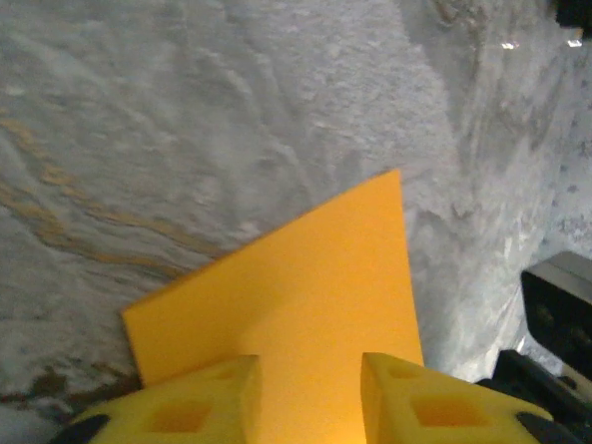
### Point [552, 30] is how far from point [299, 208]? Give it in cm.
28 cm.

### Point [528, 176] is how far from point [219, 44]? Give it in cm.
34 cm.

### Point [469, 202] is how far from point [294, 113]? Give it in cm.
16 cm.

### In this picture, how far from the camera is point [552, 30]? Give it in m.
0.27 m.

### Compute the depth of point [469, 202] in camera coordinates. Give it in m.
0.22 m.

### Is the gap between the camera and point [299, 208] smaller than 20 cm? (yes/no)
Yes.

